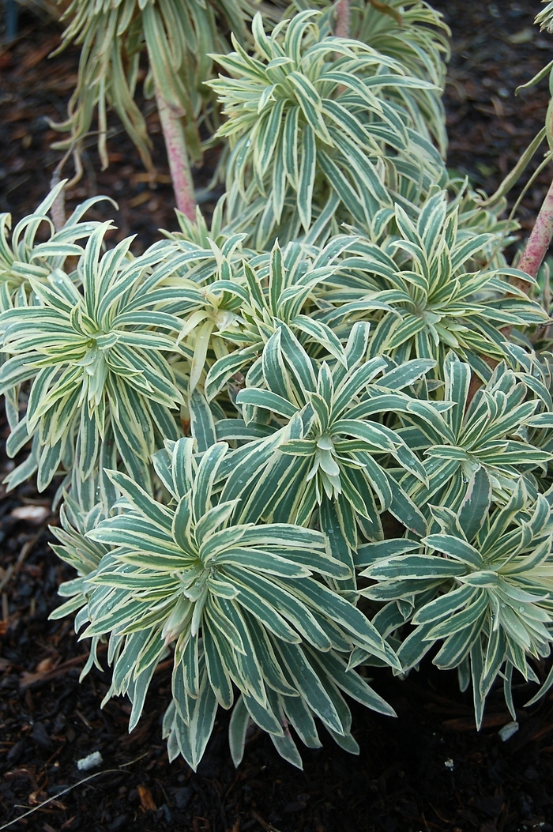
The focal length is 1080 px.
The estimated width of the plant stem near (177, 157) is 1.0 cm.
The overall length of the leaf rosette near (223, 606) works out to 13.5 cm.
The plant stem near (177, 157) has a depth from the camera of 59.2 cm.
